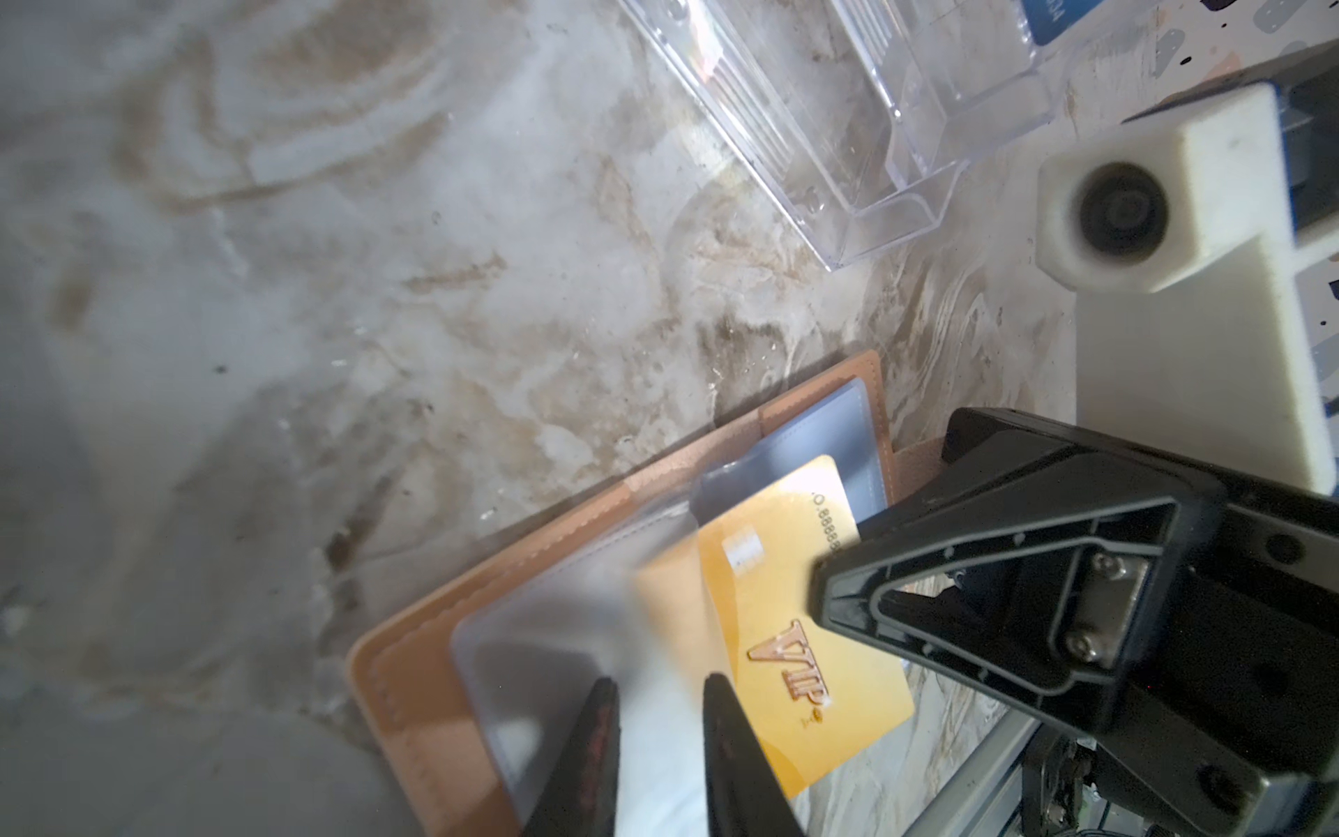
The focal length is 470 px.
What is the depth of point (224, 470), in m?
0.07
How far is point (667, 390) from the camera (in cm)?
11.5
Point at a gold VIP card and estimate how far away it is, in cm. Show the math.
Pixel: (825, 695)
Edge pixels: (758, 494), (846, 760)
Size in the image = √((846 - 758)² + (760 - 494)²) = 280 px
Real size ≈ 7.4 cm
Distance = focal length × real size / size in the image = 470 × 7.4 / 280 = 12.4 cm
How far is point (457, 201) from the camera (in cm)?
8.5
